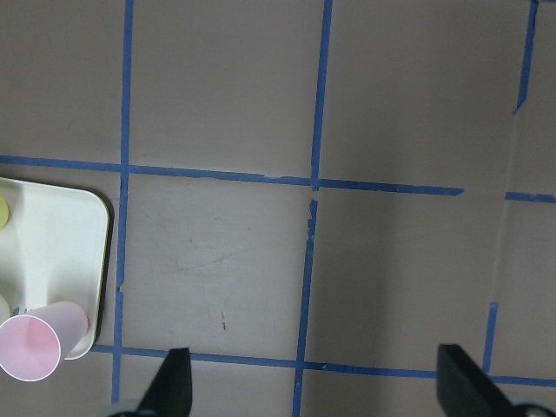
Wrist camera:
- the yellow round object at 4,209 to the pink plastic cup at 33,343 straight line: 171 mm.
